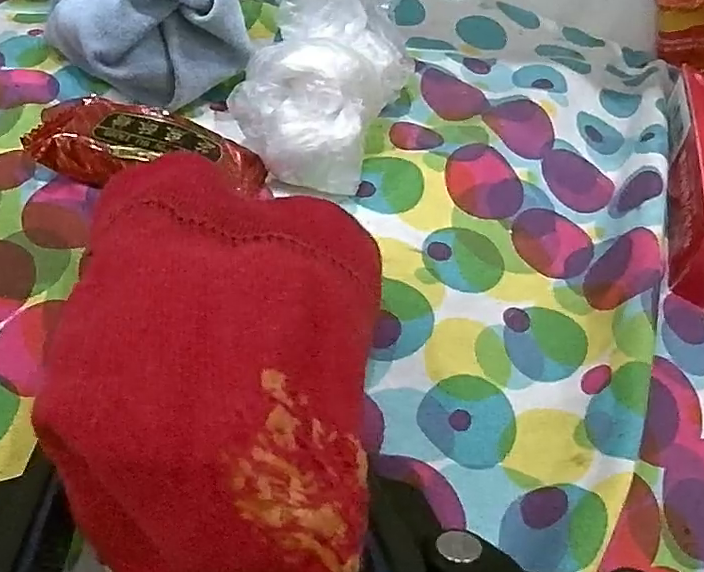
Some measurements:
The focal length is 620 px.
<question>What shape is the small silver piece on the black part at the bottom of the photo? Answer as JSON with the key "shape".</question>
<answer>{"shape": "round"}</answer>
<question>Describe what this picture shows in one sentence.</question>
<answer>A red knitted item with a golden-orange pattern is held in front of a colorful spotted fabric, with a shiny red wrapper, a crumpled plastic bag and a grey-blue cloth behind it.</answer>
<question>i need the depth for the red snack wrapper @ (142, 140)
A rough figure will do.</question>
<answer>Roughly 153 millimetres.</answer>
<question>Need the farther of the red sock @ (212, 355) and the crumpled plastic bag @ (322, 85) from the camera.</question>
<answer>The crumpled plastic bag, it's more distant.</answer>
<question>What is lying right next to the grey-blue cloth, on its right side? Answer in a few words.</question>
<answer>A crumpled clear plastic bag</answer>
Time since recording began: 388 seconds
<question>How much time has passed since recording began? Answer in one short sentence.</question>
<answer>388 seconds have passed since recording began.</answer>
<question>From the camera, how far is the blue cloth @ (152, 25)? A rough figure will do.</question>
<answer>Its depth is about 167 millimetres.</answer>
